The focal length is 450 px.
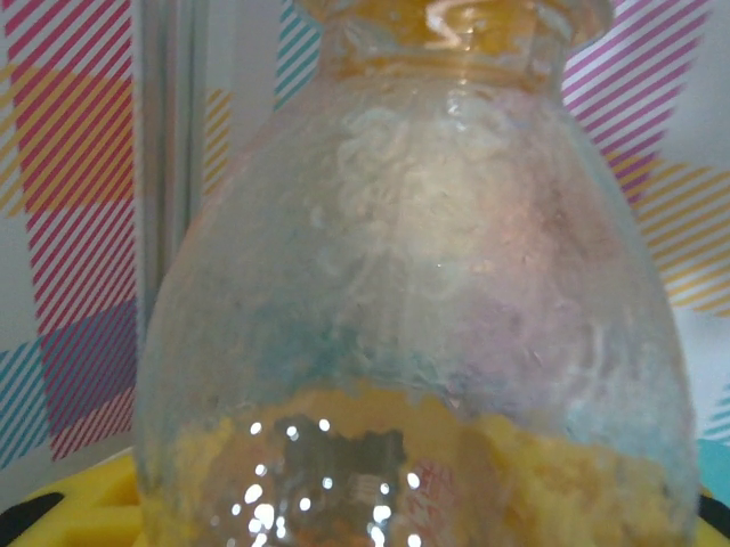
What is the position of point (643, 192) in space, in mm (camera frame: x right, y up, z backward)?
(179, 52, -278)

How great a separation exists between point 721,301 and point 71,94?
43.1 centimetres

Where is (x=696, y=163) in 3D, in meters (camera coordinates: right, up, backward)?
(0.202, 0.067, -0.265)

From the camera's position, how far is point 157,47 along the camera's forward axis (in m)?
0.330

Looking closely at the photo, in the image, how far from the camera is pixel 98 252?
0.333 meters

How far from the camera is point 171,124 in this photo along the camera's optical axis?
0.346m

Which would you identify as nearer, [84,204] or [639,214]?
[639,214]

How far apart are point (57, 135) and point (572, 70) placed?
322 millimetres

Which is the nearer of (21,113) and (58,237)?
(21,113)

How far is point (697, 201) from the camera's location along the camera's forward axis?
0.887ft

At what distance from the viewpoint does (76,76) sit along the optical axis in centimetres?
27.9

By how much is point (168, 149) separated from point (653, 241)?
35.2 centimetres

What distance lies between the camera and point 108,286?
0.352m

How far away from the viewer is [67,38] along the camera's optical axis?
268mm

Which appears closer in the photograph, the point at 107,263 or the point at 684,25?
the point at 684,25

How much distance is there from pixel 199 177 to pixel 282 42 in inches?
4.98

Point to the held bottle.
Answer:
(416, 286)

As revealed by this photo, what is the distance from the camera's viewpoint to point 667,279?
0.288 meters
